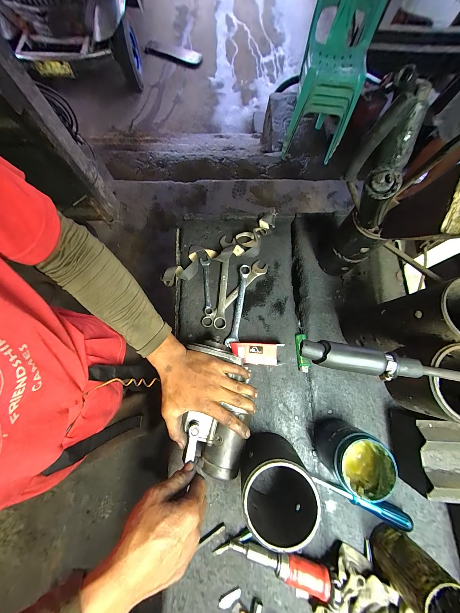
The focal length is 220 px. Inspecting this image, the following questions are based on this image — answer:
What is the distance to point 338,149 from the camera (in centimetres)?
168.3

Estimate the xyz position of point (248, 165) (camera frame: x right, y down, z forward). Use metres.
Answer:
(0.161, -1.246, 1.932)

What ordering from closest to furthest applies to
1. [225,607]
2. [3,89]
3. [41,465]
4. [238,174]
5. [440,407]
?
[440,407], [41,465], [225,607], [3,89], [238,174]

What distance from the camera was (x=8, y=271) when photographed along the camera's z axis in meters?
0.238

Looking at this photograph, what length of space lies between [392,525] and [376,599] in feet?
0.345

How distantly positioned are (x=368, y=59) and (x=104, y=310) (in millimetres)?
2009

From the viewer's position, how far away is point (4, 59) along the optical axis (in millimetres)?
746

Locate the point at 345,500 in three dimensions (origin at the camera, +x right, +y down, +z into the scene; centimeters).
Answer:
(21.7, 36.3, 41.1)

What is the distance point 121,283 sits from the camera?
33.1 centimetres

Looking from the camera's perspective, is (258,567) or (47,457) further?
(258,567)

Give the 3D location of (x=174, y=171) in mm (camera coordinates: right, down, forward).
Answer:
(-488, -1189, 1929)

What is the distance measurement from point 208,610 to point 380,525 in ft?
1.084

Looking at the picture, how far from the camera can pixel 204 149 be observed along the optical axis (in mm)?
2167

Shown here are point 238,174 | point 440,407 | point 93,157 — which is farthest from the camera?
point 238,174

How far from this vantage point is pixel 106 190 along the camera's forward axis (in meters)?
1.347

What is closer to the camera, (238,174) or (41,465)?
(41,465)

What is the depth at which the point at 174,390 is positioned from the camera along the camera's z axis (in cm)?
34.3

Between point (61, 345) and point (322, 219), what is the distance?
58.4 cm

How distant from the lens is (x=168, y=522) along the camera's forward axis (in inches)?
9.72

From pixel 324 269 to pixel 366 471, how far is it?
1.308ft

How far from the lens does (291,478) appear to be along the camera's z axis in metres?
0.420

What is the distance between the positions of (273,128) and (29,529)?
3227 millimetres

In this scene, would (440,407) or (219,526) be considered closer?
(440,407)
